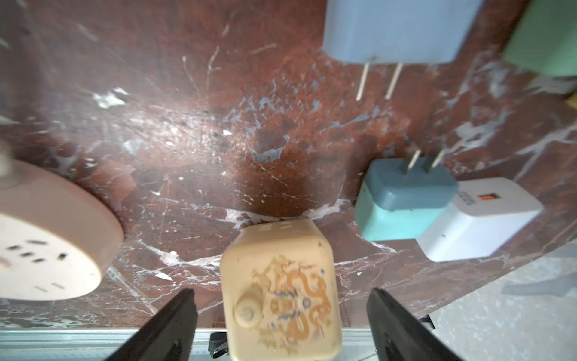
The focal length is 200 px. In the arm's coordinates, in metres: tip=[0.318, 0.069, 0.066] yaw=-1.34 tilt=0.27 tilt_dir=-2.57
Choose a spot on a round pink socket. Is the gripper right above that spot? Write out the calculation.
Round pink socket: pixel (47, 240)
Where the gripper would land: (283, 295)
Offset right in the picture ≈ -0.119 m
Offset up in the picture ≈ 0.011 m
Picture right, in the arm's axes = (cos(yaw), sin(yaw)) = (cos(-1.34), sin(-1.34)) = (0.229, -0.973)
Picture up, in the arm's axes = (-sin(yaw), cos(yaw)) = (0.973, 0.229)
Move = offset right * picture right + offset up * picture up = -0.119 * (0.229, -0.973) + 0.011 * (0.973, 0.229) = (-0.017, 0.118) m
New position = tip + move = (0.318, 0.069) + (-0.017, 0.118) = (0.301, 0.187) m
Length of the move = sqrt((-0.017)^2 + 0.118^2) = 0.119 m
Lined up (within 0.02 m)? 0.119 >= 0.02, so no
